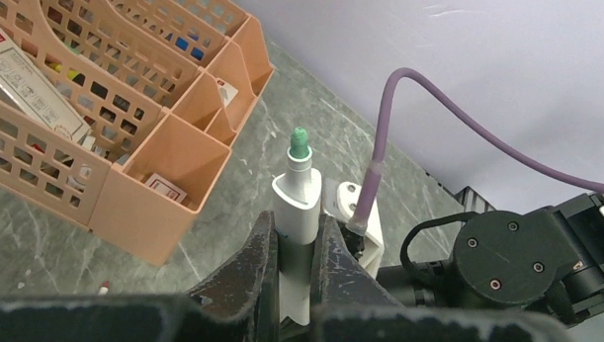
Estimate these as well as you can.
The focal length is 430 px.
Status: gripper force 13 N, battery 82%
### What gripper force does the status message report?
13 N

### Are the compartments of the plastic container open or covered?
The compartments are open at the top.

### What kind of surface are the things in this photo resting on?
They are on a grey surface with a marbled look.

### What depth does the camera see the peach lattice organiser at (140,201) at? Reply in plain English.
It's roughly 0.323 meters from the lens.

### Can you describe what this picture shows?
A robot gripper holds a white object with a green tip above a grey marbled surface, near a peach plastic organiser with small items inside and another dark robotic arm with a purple cable.

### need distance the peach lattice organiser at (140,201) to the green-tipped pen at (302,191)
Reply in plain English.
My estimate is 0.250 meters.

